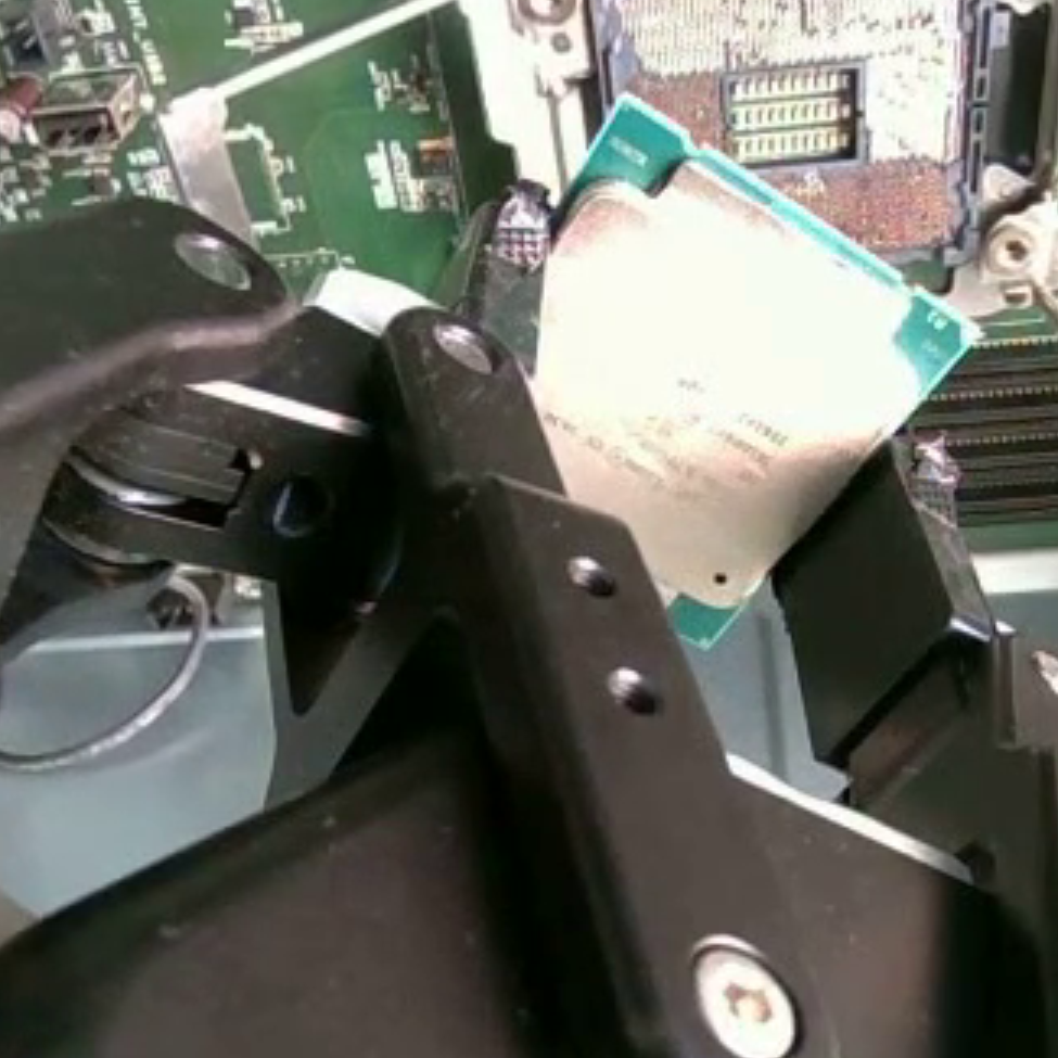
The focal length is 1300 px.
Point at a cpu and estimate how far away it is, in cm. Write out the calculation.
Position in the image: (714, 379)
Edge pixels: (542, 283), (840, 487)
Apparent size = sqrt((840 - 542)^2 + (487 - 283)^2) = 361 px
True size ≈ 4.2 cm
Distance = focal length * true size / apparent size = 1300 * 4.2 / 361 = 15.1 cm
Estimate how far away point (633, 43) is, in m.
0.189
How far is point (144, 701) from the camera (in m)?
0.257
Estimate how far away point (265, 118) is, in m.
0.202
